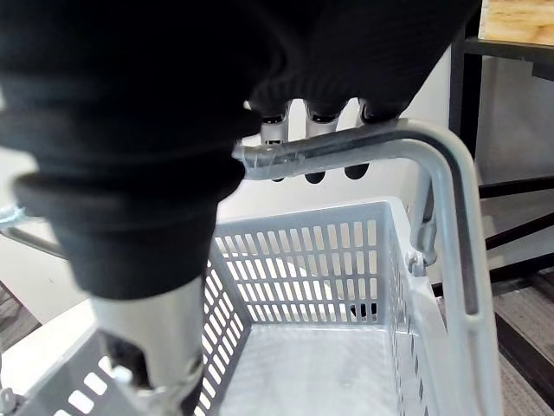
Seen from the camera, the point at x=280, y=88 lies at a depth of 2.9 in.
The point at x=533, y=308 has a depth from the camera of 27.6 in.
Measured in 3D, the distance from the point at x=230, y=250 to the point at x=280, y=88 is 11.9 in.
